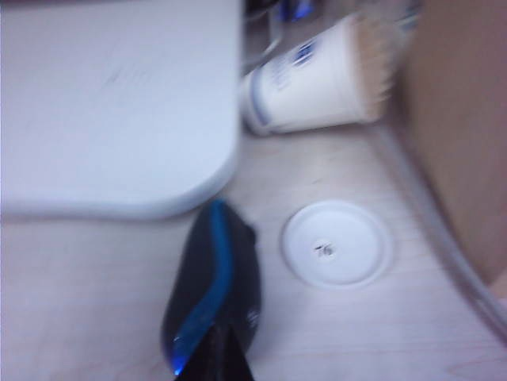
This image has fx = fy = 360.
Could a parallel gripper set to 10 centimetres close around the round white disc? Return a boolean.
True
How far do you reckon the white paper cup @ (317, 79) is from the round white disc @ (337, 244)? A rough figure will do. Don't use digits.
Eleven centimetres.
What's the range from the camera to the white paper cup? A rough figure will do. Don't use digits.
Twenty-five centimetres.
